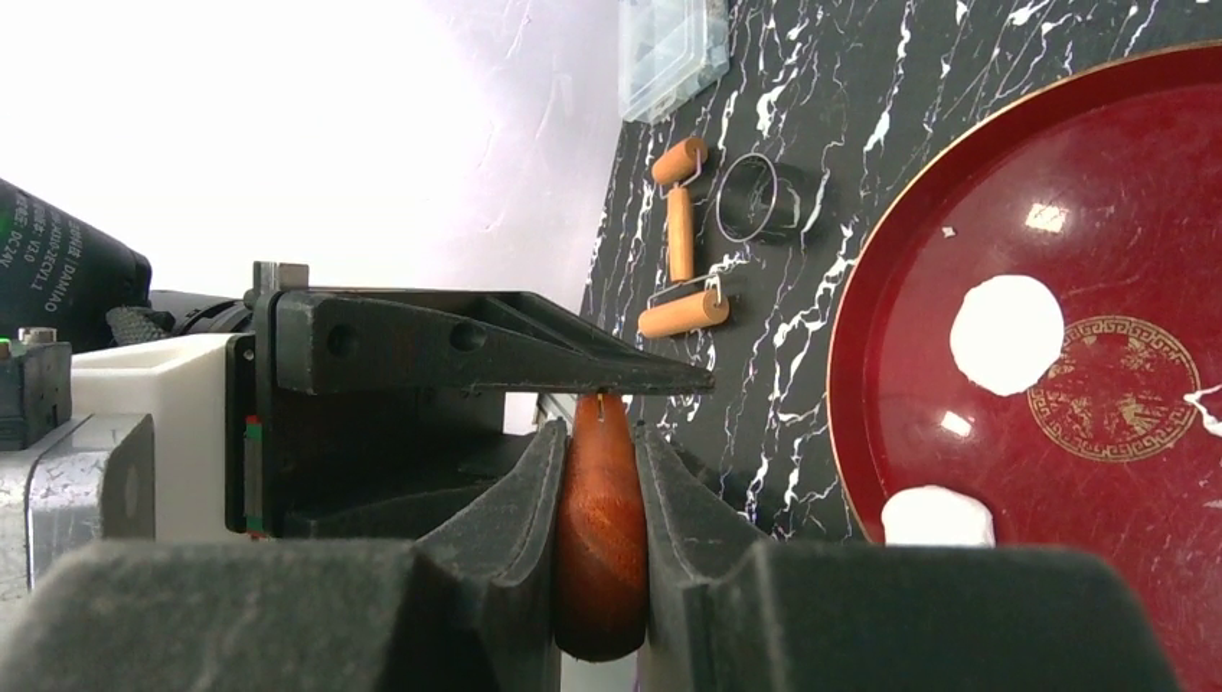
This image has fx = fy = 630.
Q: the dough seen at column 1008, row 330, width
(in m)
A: 0.055 m.
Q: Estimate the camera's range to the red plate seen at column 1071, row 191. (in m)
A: 0.318 m.
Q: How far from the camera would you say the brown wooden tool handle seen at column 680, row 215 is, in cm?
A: 59.2 cm.
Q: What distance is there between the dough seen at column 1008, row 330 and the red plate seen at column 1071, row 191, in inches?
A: 3.0 in.
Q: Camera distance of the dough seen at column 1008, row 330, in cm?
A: 33.8 cm.
